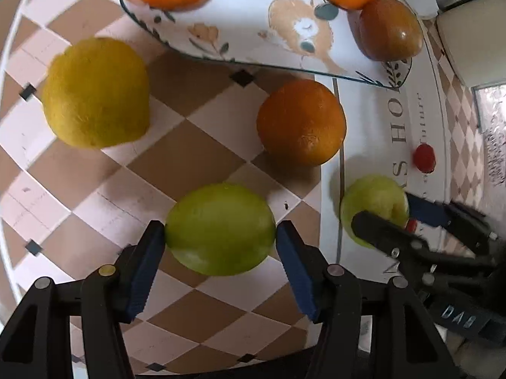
[request] At what distance from the camera does the green apple at <221, 229> appear in centimeters?
[reply] 9.8
[request] narrower than 9 cm, the green apple at <221, 229>?
[reply] yes
